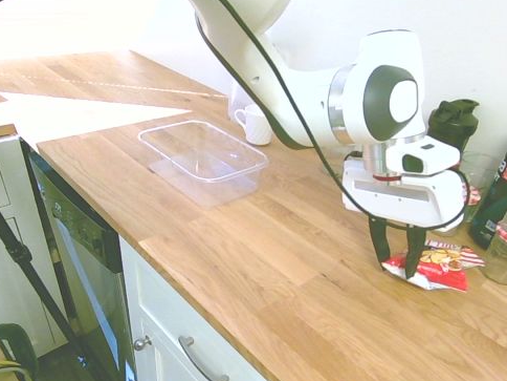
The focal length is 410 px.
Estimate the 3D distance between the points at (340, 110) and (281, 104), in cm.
8.2
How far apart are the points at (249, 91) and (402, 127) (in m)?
0.186
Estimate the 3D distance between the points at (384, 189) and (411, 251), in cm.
10.0
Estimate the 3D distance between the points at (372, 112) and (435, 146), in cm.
14.0
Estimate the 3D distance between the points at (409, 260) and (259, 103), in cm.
32.1
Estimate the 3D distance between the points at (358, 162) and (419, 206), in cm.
13.4
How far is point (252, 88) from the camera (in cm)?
47.8
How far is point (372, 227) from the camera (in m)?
0.658
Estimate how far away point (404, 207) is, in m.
0.577
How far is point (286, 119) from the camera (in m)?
0.517
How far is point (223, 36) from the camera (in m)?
0.377
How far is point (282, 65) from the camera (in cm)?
49.3
